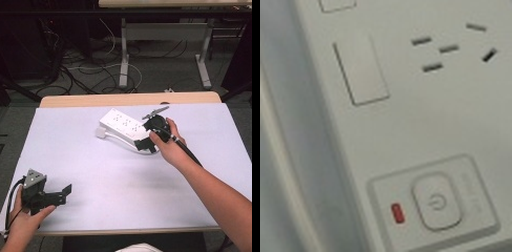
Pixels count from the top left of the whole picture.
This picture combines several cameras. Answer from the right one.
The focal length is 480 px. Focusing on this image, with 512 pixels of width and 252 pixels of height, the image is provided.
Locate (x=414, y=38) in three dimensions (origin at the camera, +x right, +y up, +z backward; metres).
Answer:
(0.011, 0.033, -0.188)

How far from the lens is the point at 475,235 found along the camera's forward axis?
151mm

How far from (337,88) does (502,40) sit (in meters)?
0.067

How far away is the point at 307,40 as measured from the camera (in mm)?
187

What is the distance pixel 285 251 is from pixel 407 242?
0.165 ft

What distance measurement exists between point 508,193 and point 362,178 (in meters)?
0.049

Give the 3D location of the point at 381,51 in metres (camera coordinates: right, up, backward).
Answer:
(-0.002, 0.028, -0.184)

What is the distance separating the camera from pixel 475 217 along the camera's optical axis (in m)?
0.153

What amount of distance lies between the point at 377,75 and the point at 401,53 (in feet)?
0.045

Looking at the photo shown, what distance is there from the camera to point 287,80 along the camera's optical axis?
205mm

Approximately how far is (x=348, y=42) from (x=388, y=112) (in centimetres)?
3.4

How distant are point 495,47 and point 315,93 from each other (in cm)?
7.5

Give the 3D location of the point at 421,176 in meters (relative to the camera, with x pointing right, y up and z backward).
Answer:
(0.012, -0.017, -0.159)

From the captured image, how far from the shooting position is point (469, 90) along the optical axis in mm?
178

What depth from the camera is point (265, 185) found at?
18.2 centimetres

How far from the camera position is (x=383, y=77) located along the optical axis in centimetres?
17.9

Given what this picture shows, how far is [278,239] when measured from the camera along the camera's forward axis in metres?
0.172

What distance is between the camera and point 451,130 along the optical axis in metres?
0.169
